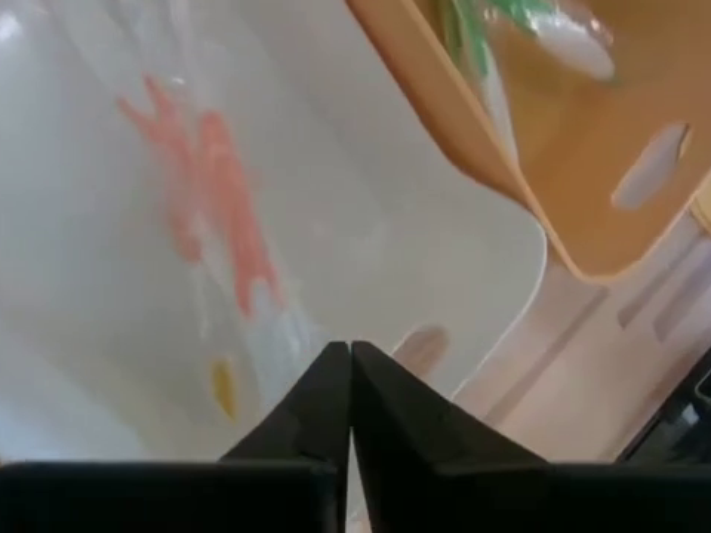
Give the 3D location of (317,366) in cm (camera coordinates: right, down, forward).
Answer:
(-0.7, 1.9, 8.8)

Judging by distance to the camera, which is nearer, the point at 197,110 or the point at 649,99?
the point at 197,110

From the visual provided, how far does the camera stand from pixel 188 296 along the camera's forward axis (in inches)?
6.94

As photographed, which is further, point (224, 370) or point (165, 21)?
point (224, 370)

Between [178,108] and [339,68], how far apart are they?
0.06 meters

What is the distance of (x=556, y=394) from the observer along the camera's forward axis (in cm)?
31.7

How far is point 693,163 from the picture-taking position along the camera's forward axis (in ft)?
0.67

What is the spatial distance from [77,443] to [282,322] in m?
0.09

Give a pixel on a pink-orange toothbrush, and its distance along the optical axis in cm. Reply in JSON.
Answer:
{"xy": [212, 193], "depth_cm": 17.5}

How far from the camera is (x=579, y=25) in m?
0.21

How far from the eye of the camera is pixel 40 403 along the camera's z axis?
15.9 centimetres

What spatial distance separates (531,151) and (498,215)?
0.10 metres

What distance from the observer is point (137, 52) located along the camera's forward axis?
0.505 ft

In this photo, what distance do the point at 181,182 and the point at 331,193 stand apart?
61mm

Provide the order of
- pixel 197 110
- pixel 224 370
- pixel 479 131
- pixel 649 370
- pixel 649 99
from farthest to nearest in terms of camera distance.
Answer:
pixel 649 370, pixel 649 99, pixel 224 370, pixel 197 110, pixel 479 131

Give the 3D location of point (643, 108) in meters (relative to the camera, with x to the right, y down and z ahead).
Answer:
(0.126, -0.069, 0.222)

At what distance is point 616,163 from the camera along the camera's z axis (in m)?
0.22

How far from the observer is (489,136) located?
138 mm
